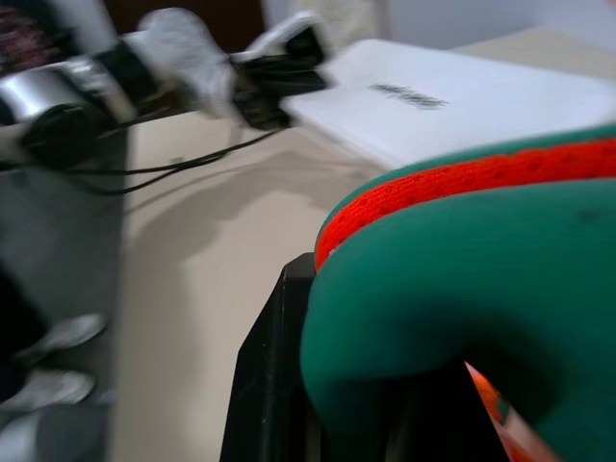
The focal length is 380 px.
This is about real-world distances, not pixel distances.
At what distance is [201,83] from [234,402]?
1.066ft

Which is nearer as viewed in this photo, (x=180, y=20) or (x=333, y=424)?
(x=333, y=424)

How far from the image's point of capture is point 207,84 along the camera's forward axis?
1.083 feet

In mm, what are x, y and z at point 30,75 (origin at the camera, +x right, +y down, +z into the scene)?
(-213, -121, 293)

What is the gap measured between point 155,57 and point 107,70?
0.042 metres

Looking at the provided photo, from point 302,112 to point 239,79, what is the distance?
8.3 centimetres

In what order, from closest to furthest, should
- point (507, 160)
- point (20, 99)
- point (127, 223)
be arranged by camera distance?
1. point (507, 160)
2. point (20, 99)
3. point (127, 223)

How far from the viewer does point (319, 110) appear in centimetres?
25.1

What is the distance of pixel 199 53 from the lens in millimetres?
335

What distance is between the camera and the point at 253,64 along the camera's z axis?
302 mm

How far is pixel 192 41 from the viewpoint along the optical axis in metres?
0.336

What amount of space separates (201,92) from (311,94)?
12.1 centimetres

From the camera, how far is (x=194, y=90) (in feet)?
1.119

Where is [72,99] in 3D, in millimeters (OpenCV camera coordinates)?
(-182, -104, 297)

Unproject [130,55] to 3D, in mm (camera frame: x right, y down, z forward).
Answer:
(-148, -151, 323)

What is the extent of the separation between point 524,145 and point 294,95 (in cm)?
24.0

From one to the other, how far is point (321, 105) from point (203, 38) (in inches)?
6.34

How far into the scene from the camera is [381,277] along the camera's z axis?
5.2 centimetres

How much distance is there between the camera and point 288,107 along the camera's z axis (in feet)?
0.891

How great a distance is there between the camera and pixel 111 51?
12.81 inches

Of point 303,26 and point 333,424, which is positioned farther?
point 303,26

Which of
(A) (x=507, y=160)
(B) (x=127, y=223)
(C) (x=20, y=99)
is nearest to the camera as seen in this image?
(A) (x=507, y=160)

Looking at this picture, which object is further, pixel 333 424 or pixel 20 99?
pixel 20 99
